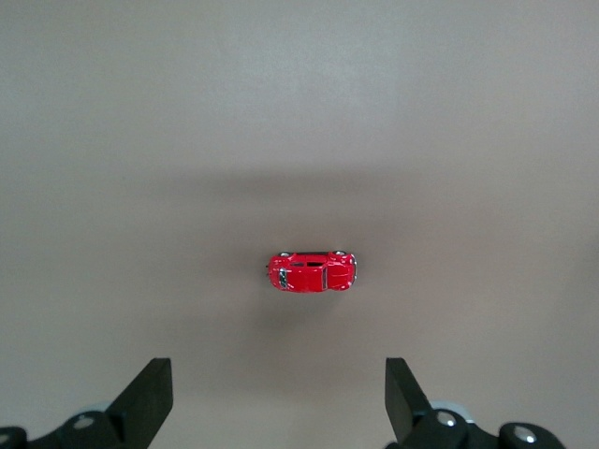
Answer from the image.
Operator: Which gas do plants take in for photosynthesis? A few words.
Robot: Carbon dioxide
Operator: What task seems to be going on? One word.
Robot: Grasping
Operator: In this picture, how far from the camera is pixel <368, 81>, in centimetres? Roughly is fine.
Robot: 40 centimeters
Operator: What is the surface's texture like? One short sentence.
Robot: The surface looks smooth and plain, with soft shadows across it.
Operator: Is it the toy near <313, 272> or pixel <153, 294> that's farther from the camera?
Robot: pixel <153, 294>
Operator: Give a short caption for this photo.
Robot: Red toy car below an open gripper
